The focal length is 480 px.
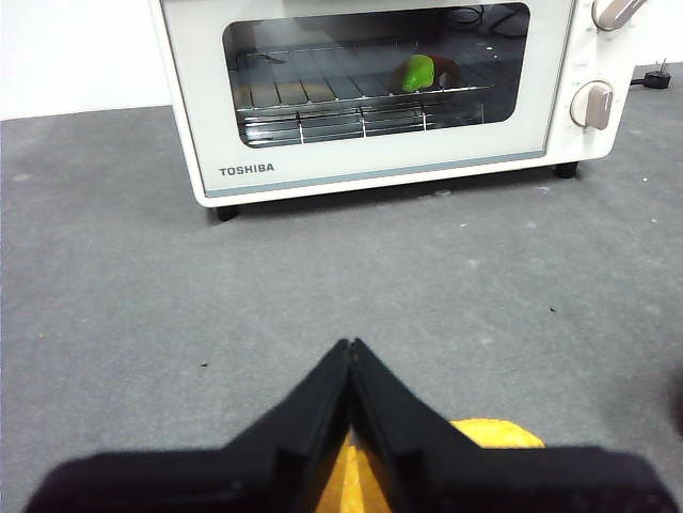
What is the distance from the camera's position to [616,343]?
11.29 inches

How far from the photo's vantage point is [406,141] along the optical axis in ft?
1.290

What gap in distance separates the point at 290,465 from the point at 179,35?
0.318 meters

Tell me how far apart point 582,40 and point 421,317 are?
9.67 inches

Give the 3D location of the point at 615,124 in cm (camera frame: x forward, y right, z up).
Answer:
(41.2, 22.4, 11.2)

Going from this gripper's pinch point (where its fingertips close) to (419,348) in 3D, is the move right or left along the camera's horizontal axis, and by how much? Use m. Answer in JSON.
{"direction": "right", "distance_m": 0.041}

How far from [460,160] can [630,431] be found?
0.805 feet

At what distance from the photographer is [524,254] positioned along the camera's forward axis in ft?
1.188

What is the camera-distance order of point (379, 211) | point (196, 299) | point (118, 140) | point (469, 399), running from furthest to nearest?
point (118, 140) > point (379, 211) > point (196, 299) > point (469, 399)

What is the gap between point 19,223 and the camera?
0.430m

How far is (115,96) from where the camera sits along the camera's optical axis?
0.694 metres

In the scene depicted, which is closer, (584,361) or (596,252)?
(584,361)

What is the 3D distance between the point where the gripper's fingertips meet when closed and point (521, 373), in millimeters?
179

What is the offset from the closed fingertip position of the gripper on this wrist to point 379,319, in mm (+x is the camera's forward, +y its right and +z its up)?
(189, 18, -10)

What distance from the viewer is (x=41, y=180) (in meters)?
0.505

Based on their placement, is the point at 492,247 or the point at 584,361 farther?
the point at 492,247

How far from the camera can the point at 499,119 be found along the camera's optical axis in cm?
39.7

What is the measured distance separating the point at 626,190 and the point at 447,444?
0.439 metres

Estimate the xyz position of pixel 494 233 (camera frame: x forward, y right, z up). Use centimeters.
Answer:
(38.9, 11.6, 1.9)

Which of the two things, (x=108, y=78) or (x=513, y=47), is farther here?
(x=108, y=78)

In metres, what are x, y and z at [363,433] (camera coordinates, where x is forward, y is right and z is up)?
(0.102, 0.003, -0.037)

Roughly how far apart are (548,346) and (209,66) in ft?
0.923

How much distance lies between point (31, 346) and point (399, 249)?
25.5 cm

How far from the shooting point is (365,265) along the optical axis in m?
0.360

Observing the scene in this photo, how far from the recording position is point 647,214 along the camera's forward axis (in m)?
0.404

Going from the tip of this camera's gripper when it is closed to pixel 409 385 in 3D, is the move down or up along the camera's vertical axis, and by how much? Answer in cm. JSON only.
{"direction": "down", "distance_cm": 4.1}

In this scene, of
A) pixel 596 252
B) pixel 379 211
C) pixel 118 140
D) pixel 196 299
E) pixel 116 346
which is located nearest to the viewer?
pixel 116 346
